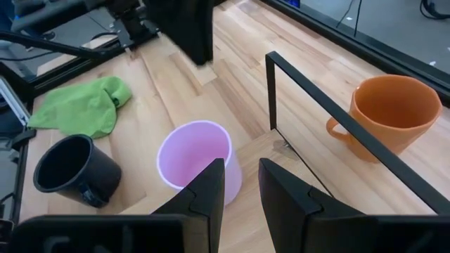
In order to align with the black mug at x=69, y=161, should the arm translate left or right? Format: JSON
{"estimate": "left"}
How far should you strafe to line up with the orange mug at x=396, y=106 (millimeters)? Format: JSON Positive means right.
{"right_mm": 230}
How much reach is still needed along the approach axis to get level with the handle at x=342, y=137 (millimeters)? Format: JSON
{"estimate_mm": 204}
